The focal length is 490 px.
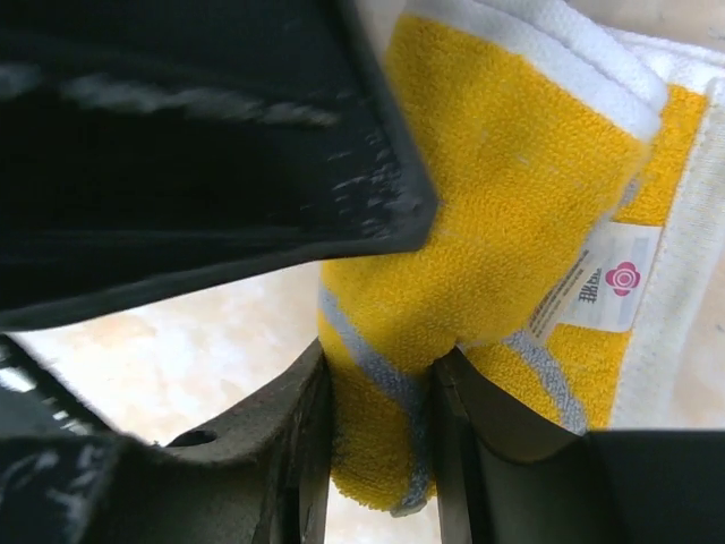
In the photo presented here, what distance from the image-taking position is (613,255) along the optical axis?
0.139 m

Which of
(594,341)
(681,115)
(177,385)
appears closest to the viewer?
(681,115)

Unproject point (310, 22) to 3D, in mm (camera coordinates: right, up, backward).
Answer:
(-6, 31, -62)

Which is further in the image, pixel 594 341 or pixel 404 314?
pixel 594 341

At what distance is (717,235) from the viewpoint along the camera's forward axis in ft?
0.441

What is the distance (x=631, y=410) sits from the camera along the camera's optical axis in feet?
0.507

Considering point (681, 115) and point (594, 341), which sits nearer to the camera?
point (681, 115)

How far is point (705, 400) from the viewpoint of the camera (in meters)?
0.157

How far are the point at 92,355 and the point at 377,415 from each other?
0.108 meters

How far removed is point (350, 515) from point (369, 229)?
0.451 ft

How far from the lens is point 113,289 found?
2.38 inches

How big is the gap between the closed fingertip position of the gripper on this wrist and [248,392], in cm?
5.5

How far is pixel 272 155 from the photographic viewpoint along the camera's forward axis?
6.9 cm

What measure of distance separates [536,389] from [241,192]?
4.58 inches

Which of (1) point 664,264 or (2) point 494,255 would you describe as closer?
(2) point 494,255

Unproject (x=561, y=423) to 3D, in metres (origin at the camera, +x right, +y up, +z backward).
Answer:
(0.063, -0.048, -0.150)

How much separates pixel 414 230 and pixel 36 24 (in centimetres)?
6.4

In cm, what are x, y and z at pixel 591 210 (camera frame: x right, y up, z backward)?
(5.4, 1.5, -11.2)

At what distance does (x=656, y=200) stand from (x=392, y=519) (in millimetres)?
143

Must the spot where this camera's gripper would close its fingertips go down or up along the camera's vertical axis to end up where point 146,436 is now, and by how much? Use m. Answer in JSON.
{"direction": "down", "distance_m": 0.037}

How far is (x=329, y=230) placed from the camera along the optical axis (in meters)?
0.082

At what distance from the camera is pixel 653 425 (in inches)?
6.18

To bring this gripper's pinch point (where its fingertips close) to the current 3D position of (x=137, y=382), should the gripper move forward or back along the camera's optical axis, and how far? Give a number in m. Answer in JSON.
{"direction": "forward", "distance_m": 0.024}

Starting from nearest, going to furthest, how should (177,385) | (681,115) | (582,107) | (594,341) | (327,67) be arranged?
(327,67)
(582,107)
(681,115)
(594,341)
(177,385)

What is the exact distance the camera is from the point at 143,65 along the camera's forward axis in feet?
0.179

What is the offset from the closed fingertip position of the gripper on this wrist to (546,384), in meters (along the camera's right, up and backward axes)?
(0.050, -0.014, -0.001)

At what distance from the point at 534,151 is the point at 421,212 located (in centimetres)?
3.3
